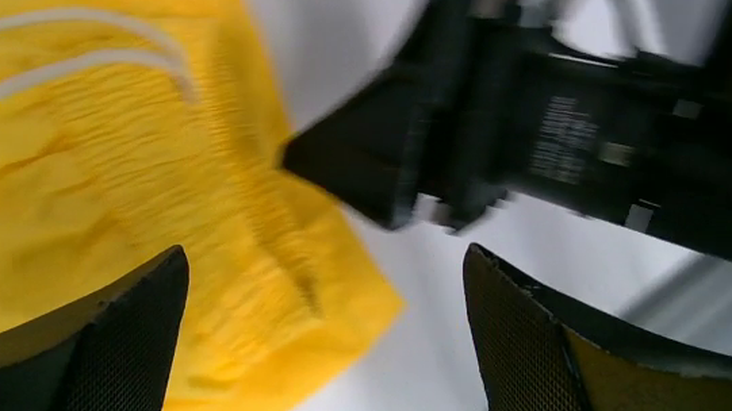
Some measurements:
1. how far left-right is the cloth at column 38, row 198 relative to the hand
That's 5.4 in left.
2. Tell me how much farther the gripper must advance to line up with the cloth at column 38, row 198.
3.1 in ahead.
